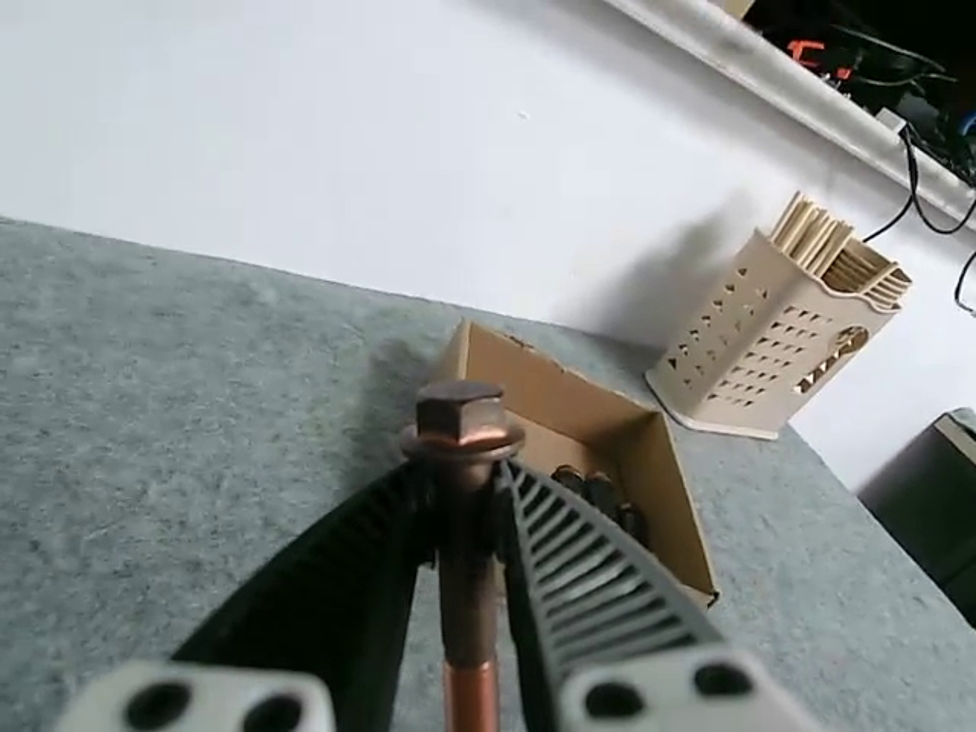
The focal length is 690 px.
the pale perforated holder at pixel x=770, y=334 width estimate	15.6 centimetres
